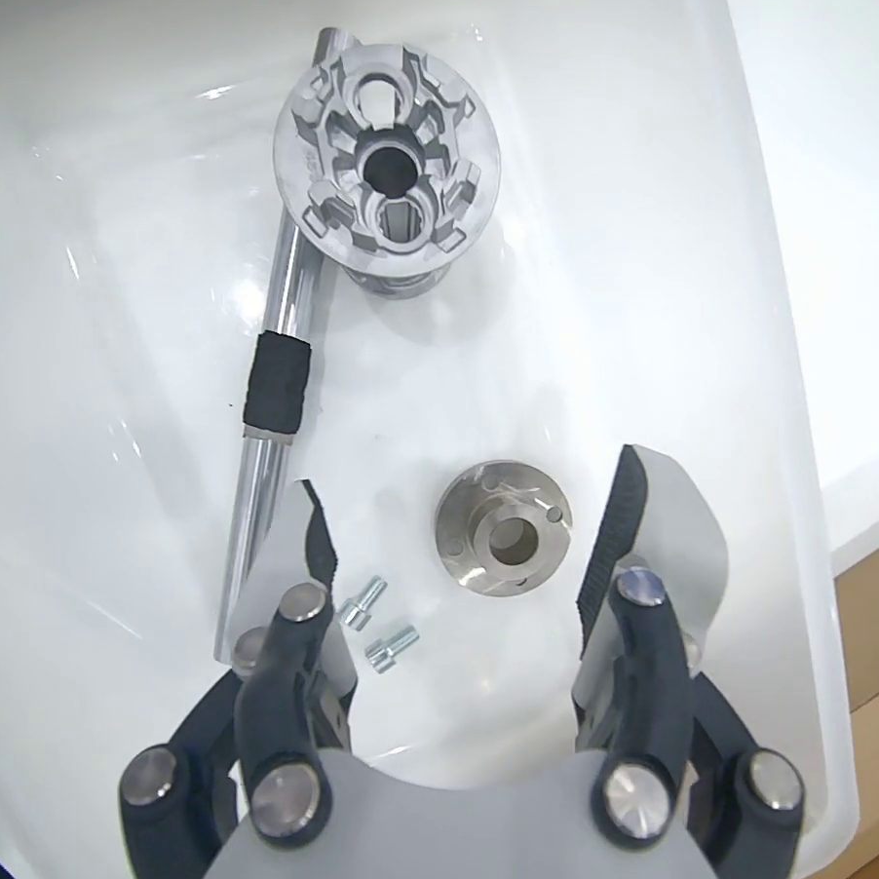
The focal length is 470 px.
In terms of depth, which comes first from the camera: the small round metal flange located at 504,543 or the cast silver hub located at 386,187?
the cast silver hub
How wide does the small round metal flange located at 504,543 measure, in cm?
5.6 cm
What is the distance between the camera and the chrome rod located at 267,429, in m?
0.166 m
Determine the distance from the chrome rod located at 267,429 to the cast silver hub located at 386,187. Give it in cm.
9.1 cm
